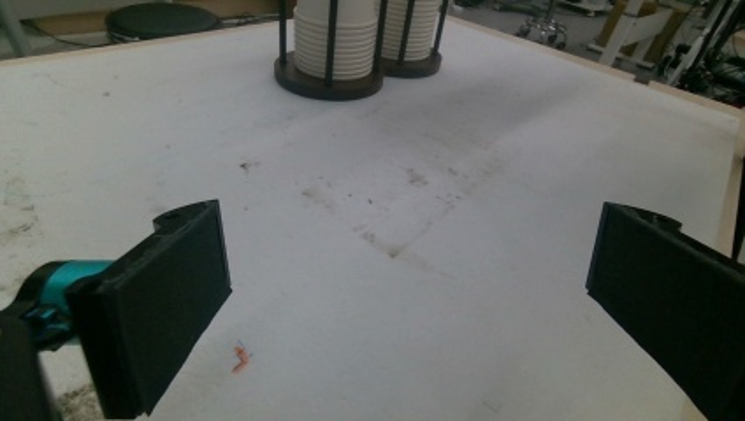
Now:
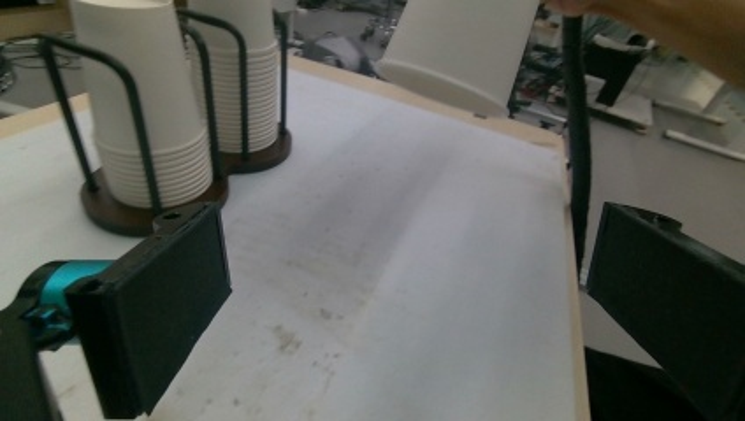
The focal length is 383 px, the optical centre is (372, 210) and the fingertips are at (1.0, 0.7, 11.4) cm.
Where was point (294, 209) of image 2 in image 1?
[436, 105]
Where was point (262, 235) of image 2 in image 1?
[406, 115]
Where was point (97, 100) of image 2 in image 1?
out of view
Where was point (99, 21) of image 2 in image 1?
out of view
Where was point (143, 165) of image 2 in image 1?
[327, 36]
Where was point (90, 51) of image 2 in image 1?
out of view
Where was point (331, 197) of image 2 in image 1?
[470, 104]
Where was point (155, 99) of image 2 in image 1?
out of view
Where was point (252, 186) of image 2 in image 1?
[401, 86]
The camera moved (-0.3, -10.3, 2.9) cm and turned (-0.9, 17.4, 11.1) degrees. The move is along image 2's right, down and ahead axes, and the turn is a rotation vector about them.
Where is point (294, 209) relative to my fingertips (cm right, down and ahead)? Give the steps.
Same point in image 1: (436, 105)
Lens distortion: small
With the camera's turn undone = (436, 105) rotated by (0.9, -17.4, -11.1) degrees = (297, 99)
Shift in y = 99 − 209 = -110 px
Pixels from centre = 99 − 210 = -111 px
Depth = (focal length × move down − pixels from centre × move ahead) ÷ shift = (383 × (-10.3) − (-111) × 2.9) ÷ (-110) = (-3944.9 − (-321.9)) ÷ (-110) = -3623 ÷ (-110) = 32.9 cm
Right of the camera = (x − centre x) × depth ÷ focal length = (294 − 372) × 32.9 ÷ 383 = -6.7 cm
Down from the camera = (y − centre y) × depth ÷ focal length = (209 − 210) × 32.9 ÷ 383 = -0.1 cm
From the fingertips = (right, down, depth) − fingertips = (-6.7, -0.1, 32.9) − (1.0, 0.7, 11.4) = (-7.7, -0.8, 21.5) cm
Would closing now pinch that exact spot? no
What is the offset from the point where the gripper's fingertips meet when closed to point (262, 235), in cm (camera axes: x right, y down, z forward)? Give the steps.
Same point in image 1: (406, 115)
Lens distortion: small
With the camera's turn undone = (406, 115) rotated by (0.9, -17.4, -11.1) degrees = (268, 113)
Shift in y = 113 − 235 = -122 px
Pixels from centre = 113 − 210 = -97 px
Depth = (focal length × move down − pixels from centre × move ahead) ÷ shift = (383 × (-10.3) − (-97) × 2.9) ÷ (-122) = (-3944.9 − (-281.3)) ÷ (-122) = -3663.6 ÷ (-122) = 30.0 cm
Right of the camera = (x − centre x) × depth ÷ focal length = (262 − 372) × 30.0 ÷ 383 = -8.6 cm
Down from the camera = (y − centre y) × depth ÷ focal length = (235 − 210) × 30.0 ÷ 383 = 2.0 cm
From the fingertips = (right, down, depth) − fingertips = (-8.6, 2.0, 30.0) − (1.0, 0.7, 11.4) = (-9.6, 1.3, 18.6) cm
Would closing now pinch that exact spot? no
